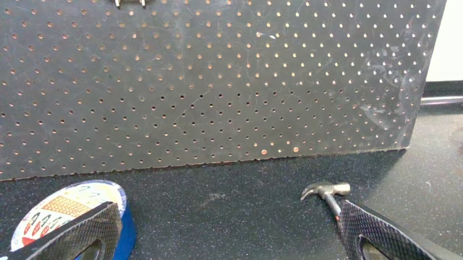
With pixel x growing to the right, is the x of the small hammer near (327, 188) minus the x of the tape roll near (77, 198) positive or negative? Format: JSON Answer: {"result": "positive"}
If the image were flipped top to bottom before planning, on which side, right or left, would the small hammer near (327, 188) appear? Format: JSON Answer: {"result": "right"}
